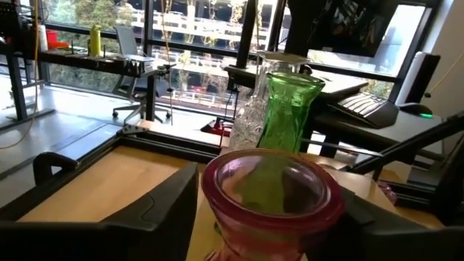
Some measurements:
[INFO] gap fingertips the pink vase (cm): 2
